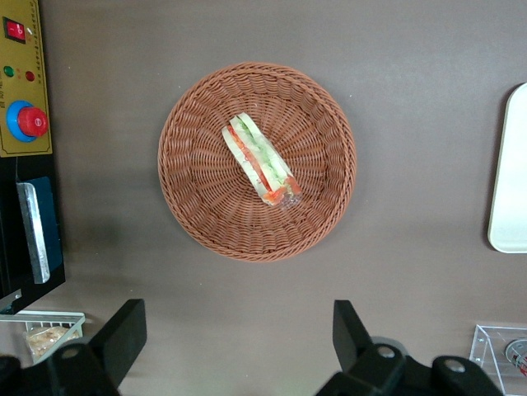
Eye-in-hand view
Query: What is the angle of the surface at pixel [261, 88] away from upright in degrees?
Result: 33
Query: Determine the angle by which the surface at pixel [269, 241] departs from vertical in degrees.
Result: 32
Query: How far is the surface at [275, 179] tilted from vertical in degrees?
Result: 52
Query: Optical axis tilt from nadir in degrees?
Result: 14
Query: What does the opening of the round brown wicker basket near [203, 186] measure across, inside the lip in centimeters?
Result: 27.5
